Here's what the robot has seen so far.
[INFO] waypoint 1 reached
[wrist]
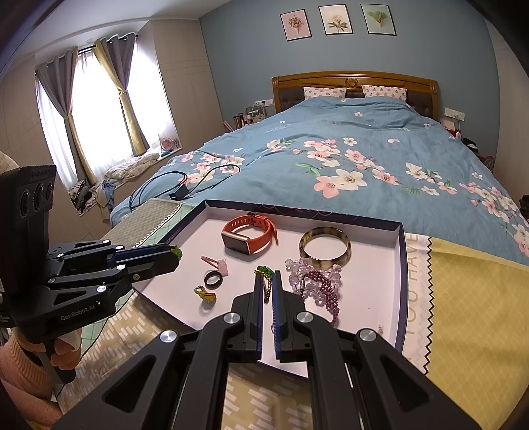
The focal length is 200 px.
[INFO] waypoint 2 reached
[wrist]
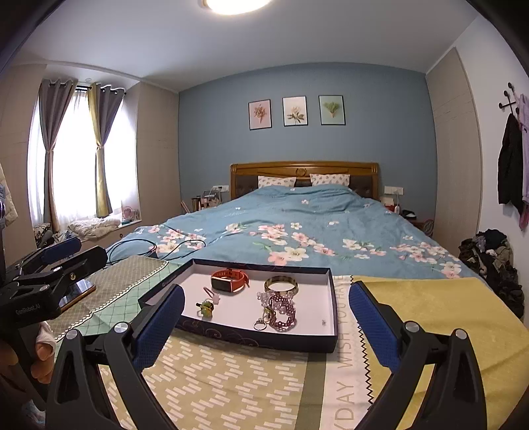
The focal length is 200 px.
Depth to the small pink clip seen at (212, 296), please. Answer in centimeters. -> 32.8 centimeters
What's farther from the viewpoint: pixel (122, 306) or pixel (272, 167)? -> pixel (272, 167)
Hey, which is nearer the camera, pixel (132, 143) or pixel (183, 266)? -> pixel (183, 266)
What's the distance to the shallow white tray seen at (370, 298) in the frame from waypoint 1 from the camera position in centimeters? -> 17.1 centimeters
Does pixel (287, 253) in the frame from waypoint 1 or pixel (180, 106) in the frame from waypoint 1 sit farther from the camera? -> pixel (180, 106) in the frame from waypoint 1
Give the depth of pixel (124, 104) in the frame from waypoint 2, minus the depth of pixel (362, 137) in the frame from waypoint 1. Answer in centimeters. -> 114.3 centimeters
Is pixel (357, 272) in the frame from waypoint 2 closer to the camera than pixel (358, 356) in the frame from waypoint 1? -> no
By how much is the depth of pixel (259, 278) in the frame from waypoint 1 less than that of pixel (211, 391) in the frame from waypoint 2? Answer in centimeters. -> 4.4 centimeters
